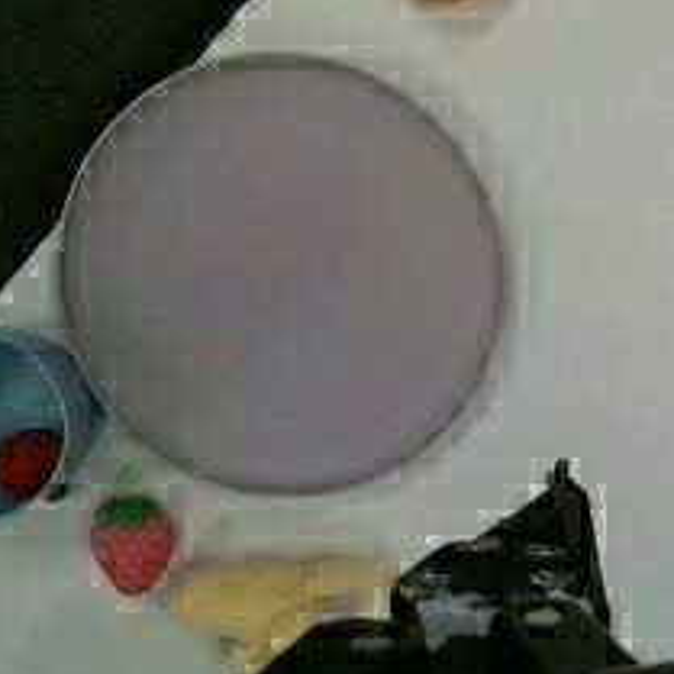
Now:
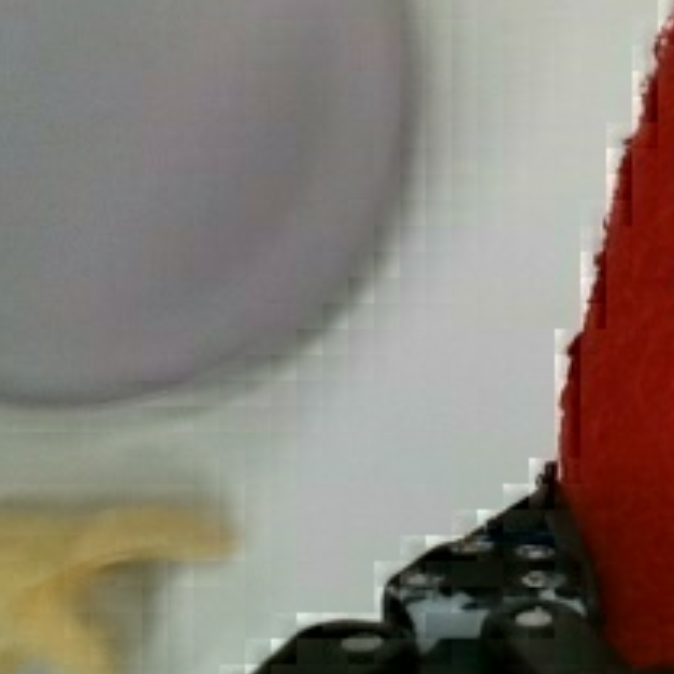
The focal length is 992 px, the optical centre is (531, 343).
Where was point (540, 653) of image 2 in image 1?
on the gripper
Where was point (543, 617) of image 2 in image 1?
on the gripper
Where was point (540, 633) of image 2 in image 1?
on the gripper
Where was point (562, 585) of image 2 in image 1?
on the gripper
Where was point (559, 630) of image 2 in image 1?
on the gripper
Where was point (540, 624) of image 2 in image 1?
on the gripper
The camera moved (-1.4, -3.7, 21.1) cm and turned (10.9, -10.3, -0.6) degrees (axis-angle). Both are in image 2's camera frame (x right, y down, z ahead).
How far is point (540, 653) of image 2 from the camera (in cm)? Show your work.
Same point in image 1: it moves with the camera, so can't triangulate
Estimated depth: about 10.1 cm
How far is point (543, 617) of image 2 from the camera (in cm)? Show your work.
Same point in image 1: it moves with the camera, so can't triangulate
Estimated depth: about 10.9 cm
